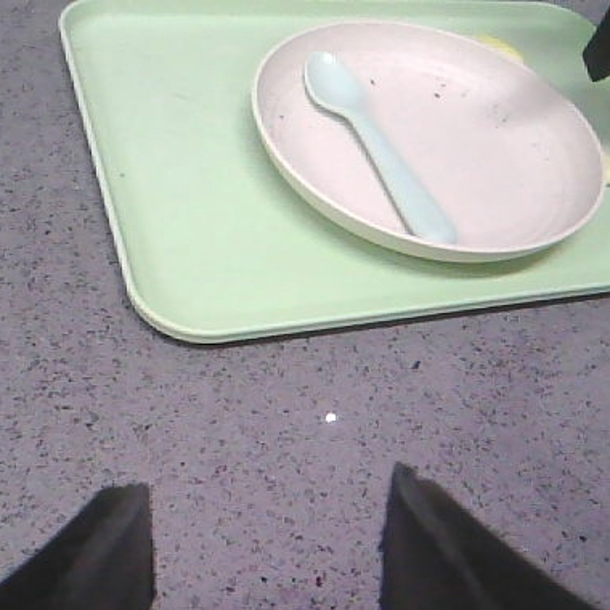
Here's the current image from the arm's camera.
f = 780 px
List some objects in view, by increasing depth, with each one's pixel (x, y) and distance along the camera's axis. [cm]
light blue spoon: [331, 85]; 46.1 cm
pink plate: [512, 161]; 46.1 cm

